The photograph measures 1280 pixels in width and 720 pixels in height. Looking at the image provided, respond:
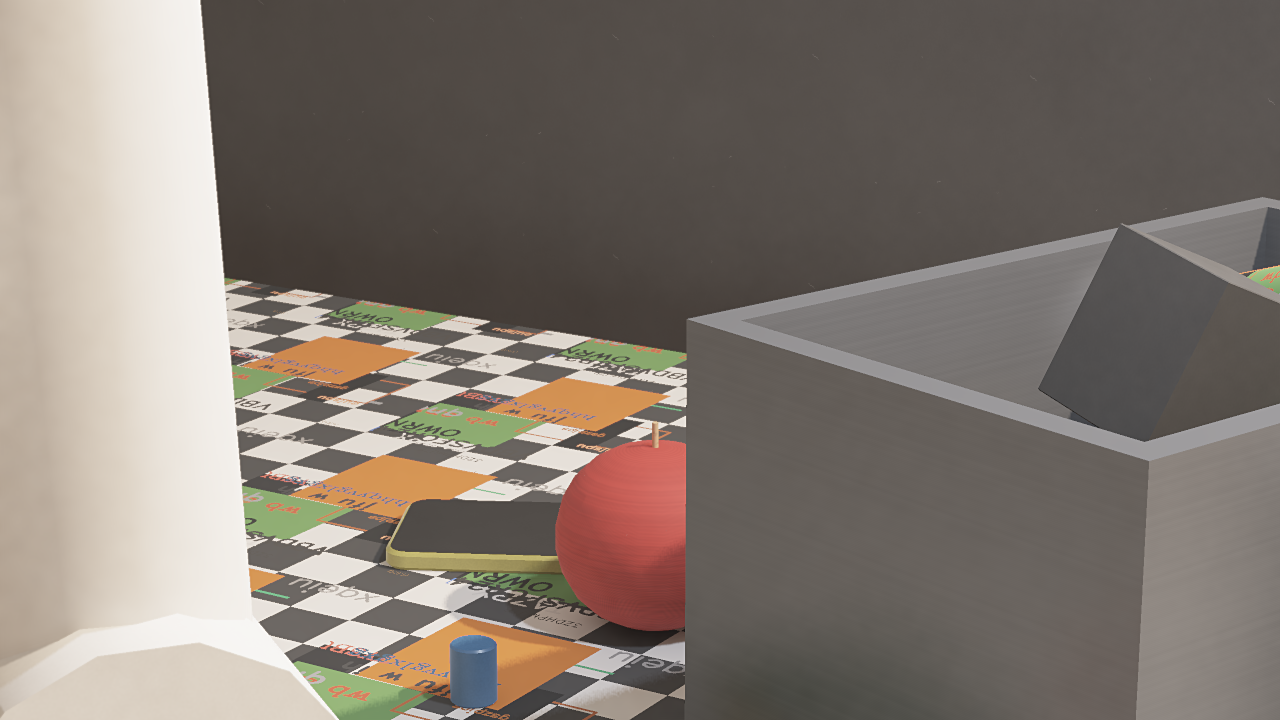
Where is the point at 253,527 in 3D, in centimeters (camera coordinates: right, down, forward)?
(-17.2, 7.5, 124.5)

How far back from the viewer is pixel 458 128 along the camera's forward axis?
5.481ft

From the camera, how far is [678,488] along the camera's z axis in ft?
3.579

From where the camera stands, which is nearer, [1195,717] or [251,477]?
[1195,717]

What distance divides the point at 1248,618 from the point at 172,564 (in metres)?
0.359

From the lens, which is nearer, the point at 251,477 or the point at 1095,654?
the point at 1095,654

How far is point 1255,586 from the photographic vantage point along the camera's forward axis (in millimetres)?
825

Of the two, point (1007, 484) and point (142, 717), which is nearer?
point (142, 717)

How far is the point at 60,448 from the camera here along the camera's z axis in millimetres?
586

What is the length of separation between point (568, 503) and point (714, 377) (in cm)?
19.9

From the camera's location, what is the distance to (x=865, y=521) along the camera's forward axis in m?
0.878

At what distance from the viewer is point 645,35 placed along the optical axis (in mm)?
1587

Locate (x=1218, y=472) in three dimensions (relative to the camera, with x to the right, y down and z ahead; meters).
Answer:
(0.166, 0.032, 0.802)

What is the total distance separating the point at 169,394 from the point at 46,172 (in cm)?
5.6

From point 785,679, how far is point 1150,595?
16.5 centimetres

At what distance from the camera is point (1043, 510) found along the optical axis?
81.6 centimetres

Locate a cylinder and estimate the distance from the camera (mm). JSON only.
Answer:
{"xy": [473, 671], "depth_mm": 1041}

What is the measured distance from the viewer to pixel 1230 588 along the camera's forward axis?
32.19 inches
